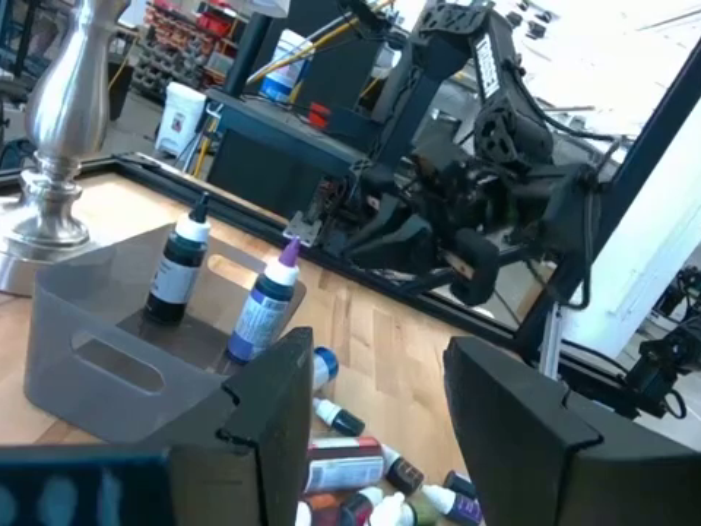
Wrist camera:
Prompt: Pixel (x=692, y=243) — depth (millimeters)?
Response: 3221

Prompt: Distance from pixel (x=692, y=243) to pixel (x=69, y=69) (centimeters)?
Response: 382.5

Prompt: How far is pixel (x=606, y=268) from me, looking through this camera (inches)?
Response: 133.6

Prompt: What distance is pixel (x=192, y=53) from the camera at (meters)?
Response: 3.885

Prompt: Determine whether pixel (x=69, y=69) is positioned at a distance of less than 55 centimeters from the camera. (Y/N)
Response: Y

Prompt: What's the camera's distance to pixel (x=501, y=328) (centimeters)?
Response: 81.2

